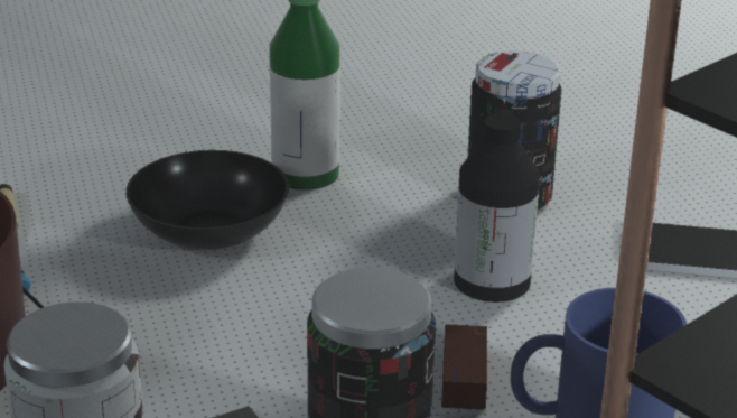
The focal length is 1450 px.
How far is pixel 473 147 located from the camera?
4.397ft

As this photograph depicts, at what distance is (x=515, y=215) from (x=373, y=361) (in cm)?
28.1

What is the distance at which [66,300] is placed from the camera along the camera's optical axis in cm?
122.1

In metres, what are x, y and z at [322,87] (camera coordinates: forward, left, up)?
(1.342, 0.043, 0.112)

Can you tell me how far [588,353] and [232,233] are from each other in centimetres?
37.4

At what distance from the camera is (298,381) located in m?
1.129

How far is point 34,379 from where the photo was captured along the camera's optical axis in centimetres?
94.4

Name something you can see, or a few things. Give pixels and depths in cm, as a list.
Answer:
- jar (75, 392): 94.5 cm
- box (465, 367): 110.7 cm
- bottle (496, 215): 118.6 cm

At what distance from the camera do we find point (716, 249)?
1.292 meters

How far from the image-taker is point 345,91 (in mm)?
1582

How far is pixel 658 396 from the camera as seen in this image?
65.5cm

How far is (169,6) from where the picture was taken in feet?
5.852

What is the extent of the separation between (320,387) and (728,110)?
467 mm

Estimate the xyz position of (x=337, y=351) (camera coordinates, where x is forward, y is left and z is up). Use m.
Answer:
(0.957, 0.020, -0.094)
